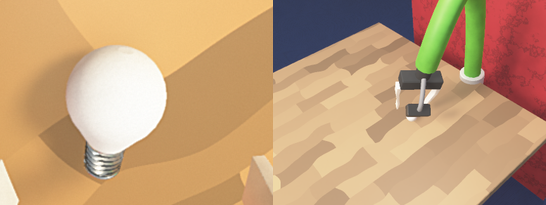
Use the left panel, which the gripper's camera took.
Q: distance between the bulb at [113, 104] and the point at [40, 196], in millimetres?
106 mm

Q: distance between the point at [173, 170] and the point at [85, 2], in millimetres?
114 mm

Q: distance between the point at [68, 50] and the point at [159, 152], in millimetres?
78 mm

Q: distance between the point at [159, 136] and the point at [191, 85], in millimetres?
34 mm

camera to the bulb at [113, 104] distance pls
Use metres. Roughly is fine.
0.08 m

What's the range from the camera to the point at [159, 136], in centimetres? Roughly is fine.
14 cm

